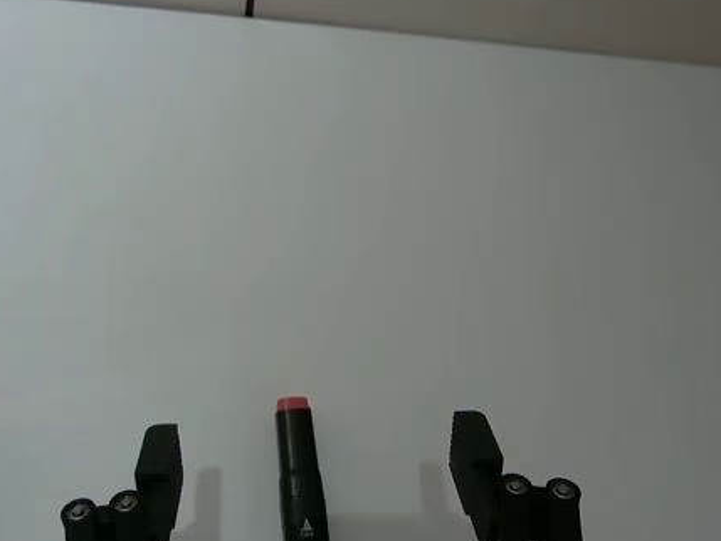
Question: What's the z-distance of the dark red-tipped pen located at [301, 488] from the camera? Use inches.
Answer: 9.5 in.

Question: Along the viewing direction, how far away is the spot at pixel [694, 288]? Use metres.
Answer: 0.359 m or so.

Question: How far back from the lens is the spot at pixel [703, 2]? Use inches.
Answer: Somewhere near 15.8 in.

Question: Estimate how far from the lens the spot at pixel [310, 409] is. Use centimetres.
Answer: About 25.8 cm from the camera.

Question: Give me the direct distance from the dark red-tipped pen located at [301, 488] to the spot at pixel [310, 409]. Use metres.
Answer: Best guess: 0.031 m.

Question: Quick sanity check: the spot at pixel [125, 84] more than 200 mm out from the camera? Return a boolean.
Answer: true

